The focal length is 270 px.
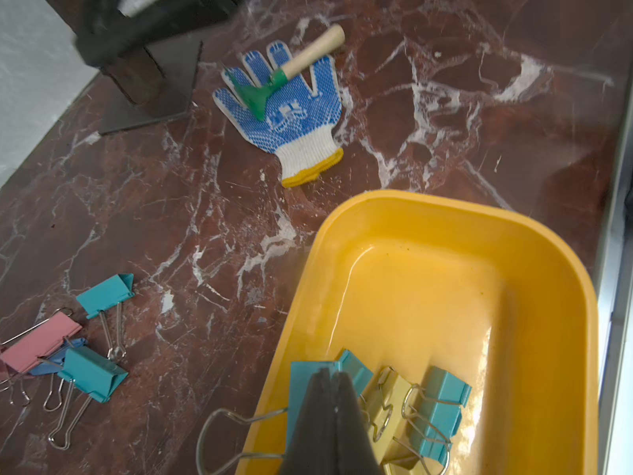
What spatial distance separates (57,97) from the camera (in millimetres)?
469

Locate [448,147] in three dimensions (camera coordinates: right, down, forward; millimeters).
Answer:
(133, -85, 260)

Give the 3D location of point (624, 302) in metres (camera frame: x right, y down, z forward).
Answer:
(0.226, 0.045, 0.183)

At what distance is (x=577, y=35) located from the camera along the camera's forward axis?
0.266 metres

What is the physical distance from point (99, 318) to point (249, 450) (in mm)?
240

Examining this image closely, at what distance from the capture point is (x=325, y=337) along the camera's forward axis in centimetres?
22.0

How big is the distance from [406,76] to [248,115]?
197 mm

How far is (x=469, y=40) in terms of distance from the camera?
29.9cm

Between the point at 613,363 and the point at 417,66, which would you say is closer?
the point at 613,363

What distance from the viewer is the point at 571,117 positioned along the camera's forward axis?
0.239 meters

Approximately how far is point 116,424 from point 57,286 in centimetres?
17.7

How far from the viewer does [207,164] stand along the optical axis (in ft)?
1.094

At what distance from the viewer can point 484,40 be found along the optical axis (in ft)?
0.964

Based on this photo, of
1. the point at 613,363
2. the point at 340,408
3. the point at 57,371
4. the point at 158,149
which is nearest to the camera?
the point at 340,408

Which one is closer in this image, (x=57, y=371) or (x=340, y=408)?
(x=340, y=408)

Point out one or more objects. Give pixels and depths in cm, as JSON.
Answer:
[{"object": "red marble tabletop", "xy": [137, 214], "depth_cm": 33.4}, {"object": "shallow yellow plastic storage box", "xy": [445, 201], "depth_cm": 17.4}]

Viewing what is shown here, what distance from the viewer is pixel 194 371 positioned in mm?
249

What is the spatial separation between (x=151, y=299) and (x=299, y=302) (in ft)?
0.643
